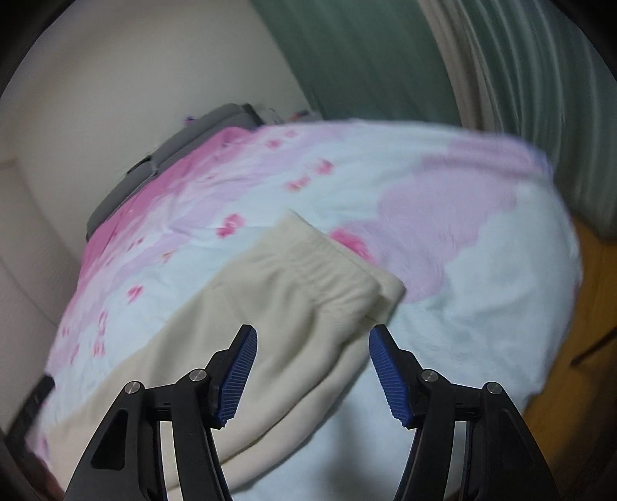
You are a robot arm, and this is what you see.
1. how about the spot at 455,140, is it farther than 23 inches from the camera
no
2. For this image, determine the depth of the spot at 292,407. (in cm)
about 15.9 centimeters
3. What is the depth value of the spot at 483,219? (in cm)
about 20.3 centimeters
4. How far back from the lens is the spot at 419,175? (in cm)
about 26.8 centimeters
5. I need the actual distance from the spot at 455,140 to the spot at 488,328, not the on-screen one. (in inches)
about 10.6 inches
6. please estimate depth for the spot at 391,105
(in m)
about 1.214 meters
